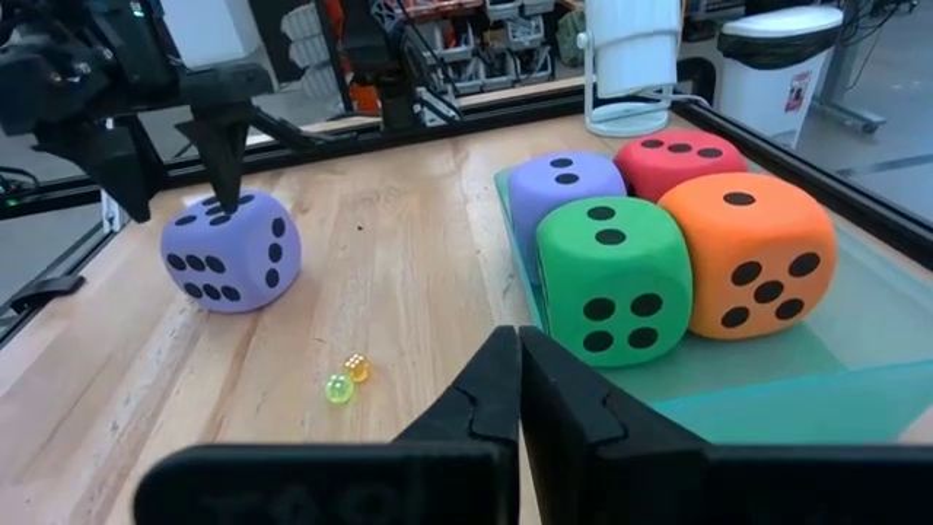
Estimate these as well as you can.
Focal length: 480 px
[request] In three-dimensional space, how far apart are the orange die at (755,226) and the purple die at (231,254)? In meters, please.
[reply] It comes to 0.349 m.
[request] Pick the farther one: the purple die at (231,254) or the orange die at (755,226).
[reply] The purple die, I'd say.
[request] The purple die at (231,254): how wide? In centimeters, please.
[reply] Looks like 10.4 cm.
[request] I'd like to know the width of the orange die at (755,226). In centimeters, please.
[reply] I'd put it at 7.7 cm.
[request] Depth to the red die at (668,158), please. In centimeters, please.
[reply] Roughly 33.4 cm from the viewpoint.
